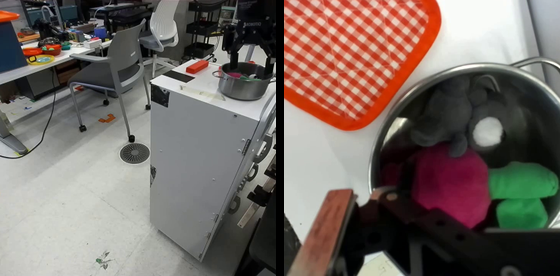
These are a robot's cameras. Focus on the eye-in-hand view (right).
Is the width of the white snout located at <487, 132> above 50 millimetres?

no

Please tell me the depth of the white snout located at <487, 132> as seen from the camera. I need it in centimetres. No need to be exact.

18 centimetres

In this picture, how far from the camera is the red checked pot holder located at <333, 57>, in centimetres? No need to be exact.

18 centimetres

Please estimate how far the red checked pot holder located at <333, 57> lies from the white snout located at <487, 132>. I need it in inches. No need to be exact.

4 inches

